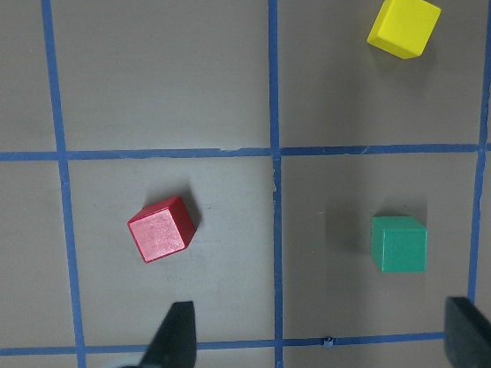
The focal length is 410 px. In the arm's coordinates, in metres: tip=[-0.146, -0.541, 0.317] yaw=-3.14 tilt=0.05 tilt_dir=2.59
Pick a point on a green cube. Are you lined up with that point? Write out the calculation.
Green cube: at (399, 238)
Where the gripper would land: (283, 174)
Offset right in the image ≈ 0.123 m
Offset up in the image ≈ -0.064 m
Image right, in the arm's axes = (cos(yaw), sin(yaw)) = (cos(-3.14), sin(-3.14)) = (-1.000, -0.002)
Image up, in the arm's axes = (-sin(yaw), cos(yaw)) = (0.002, -1.000)
Move = offset right × image right + offset up × image up = 0.123 × (-1.000, -0.002) + (-0.064) × (0.002, -1.000) = (-0.123, 0.064) m
Target = tip + move = (-0.146, -0.541) + (-0.123, 0.064) = (-0.269, -0.477) m
Distance to move = √((-0.123)² + 0.064²) = 0.139 m
Lined up (within 0.02 m)? 0.139 ≥ 0.02, so no
